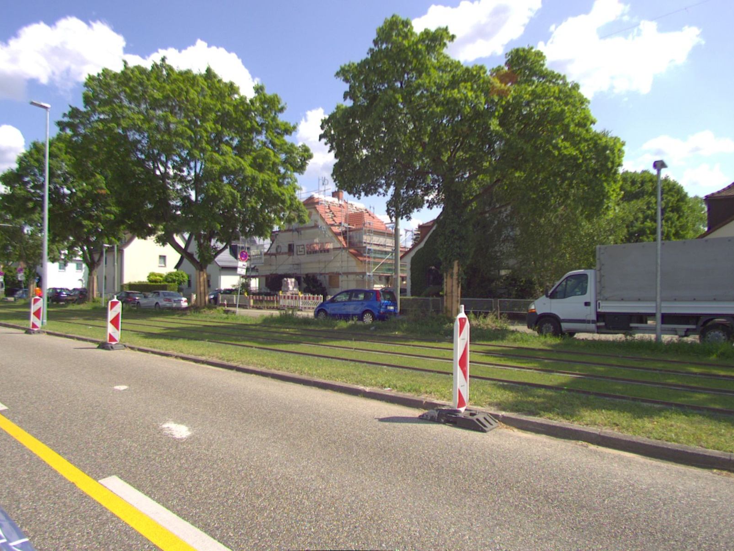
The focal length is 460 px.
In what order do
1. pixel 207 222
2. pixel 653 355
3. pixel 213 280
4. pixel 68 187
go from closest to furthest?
pixel 653 355
pixel 207 222
pixel 68 187
pixel 213 280

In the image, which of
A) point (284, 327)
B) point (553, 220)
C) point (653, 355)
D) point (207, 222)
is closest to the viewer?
point (653, 355)

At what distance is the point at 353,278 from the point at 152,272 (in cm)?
3749

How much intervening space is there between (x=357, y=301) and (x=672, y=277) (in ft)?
36.0

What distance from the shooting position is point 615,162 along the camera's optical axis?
44.9ft

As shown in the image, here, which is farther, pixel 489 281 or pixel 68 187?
pixel 68 187

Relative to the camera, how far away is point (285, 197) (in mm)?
25228

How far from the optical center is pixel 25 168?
33.4 metres

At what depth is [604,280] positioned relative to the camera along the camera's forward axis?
13508mm

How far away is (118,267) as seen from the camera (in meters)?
59.6

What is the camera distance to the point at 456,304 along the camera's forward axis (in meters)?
16.6

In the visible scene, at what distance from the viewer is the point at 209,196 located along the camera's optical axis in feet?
76.6

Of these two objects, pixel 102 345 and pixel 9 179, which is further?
pixel 9 179

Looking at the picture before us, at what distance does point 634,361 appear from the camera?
9930 mm

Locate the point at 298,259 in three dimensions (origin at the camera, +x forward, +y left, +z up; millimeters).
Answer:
(40065, 6068, 1416)

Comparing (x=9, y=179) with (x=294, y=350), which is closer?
(x=294, y=350)

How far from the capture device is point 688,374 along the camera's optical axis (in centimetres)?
848

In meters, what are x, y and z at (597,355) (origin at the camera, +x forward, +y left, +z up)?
(10.86, -5.30, -1.79)

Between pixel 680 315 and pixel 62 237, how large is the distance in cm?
4582

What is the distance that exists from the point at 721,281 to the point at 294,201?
20063 millimetres

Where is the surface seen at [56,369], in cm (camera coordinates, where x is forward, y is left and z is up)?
(807, 567, -166)

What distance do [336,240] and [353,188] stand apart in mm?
19470

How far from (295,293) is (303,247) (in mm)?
4627
